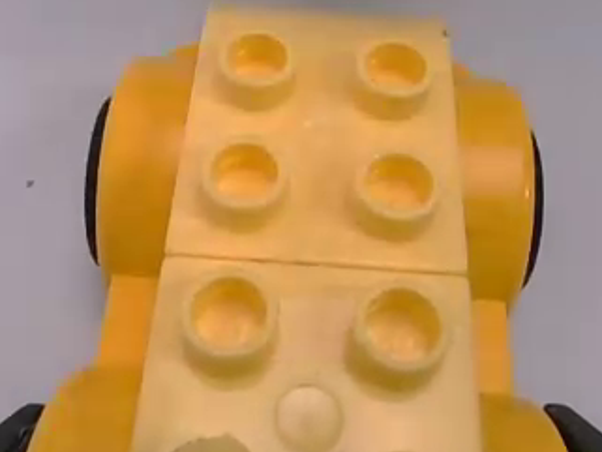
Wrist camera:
<question>What is the Euclidean distance between pixel (302, 162) and pixel (302, 406)? (in centimeters) Round it. Don't use digits.</question>
<answer>Three centimetres</answer>
<question>Could you estimate how far pixel (451, 391) is from the camera? (in centimeters) Round it. Don't use digits.</question>
<answer>Seven centimetres</answer>
<question>Now find how far pixel (347, 404) is from pixel (451, 391). (in centimeters) Round it. Don't use digits.</question>
<answer>One centimetre</answer>
<question>Length of the straight line joining pixel (342, 409) and pixel (49, 160)? (in centimeters) Round it. Don't use digits.</question>
<answer>Eight centimetres</answer>
<question>Which of pixel (347, 404) and pixel (301, 47) is at the greater distance from the camera?</question>
<answer>Pixel (301, 47)</answer>
